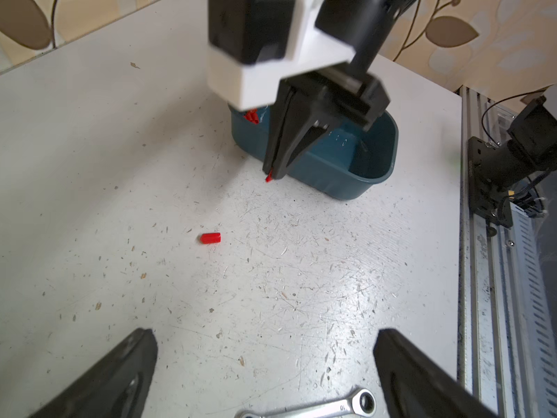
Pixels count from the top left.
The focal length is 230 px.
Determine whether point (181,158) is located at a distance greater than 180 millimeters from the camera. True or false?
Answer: true
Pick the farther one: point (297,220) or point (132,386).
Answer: It's point (297,220).
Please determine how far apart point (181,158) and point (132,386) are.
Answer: Around 282 millimeters, point to point.
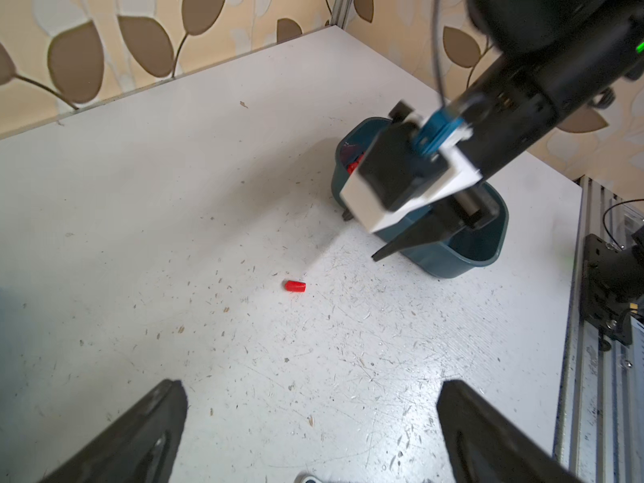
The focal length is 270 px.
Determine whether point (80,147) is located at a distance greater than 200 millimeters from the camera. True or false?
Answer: true
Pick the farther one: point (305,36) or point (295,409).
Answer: It's point (305,36).
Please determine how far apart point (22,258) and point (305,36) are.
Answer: Around 663 millimeters, point to point.
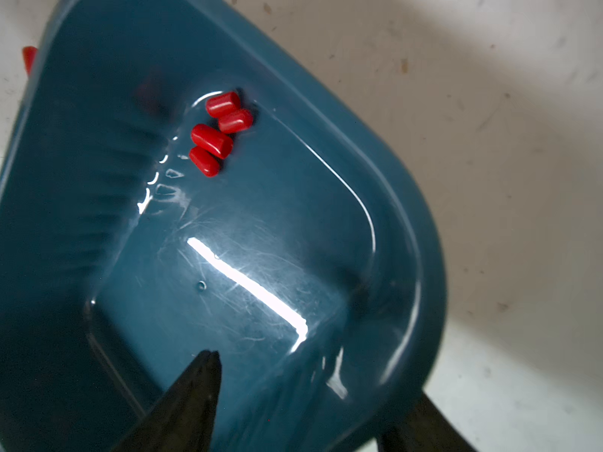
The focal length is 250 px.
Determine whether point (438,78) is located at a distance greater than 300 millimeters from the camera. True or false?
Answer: false
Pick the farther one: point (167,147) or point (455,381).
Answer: It's point (167,147).
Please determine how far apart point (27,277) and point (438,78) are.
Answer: Around 246 millimeters, point to point.
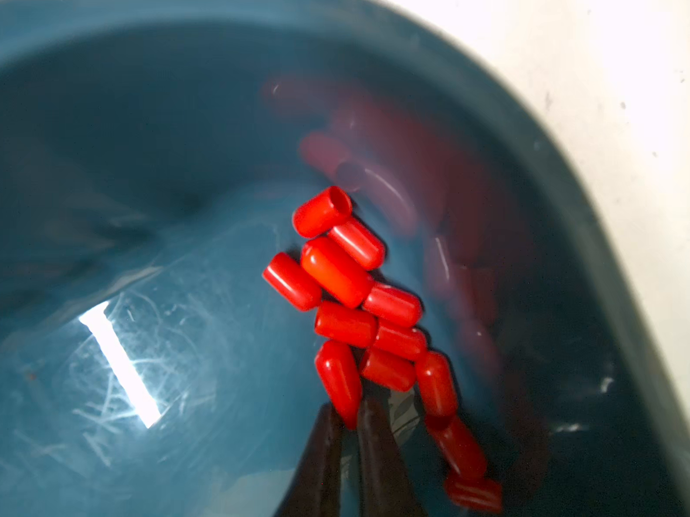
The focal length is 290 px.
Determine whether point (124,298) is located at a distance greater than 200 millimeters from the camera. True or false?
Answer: false
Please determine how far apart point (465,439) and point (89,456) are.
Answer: Around 121 millimeters, point to point.
